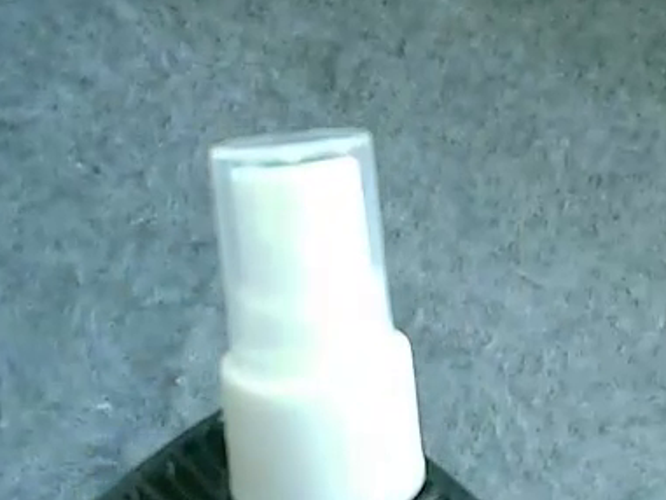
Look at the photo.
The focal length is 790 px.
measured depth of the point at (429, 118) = 321 mm
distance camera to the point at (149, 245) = 297 mm
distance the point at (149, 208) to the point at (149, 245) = 14 mm
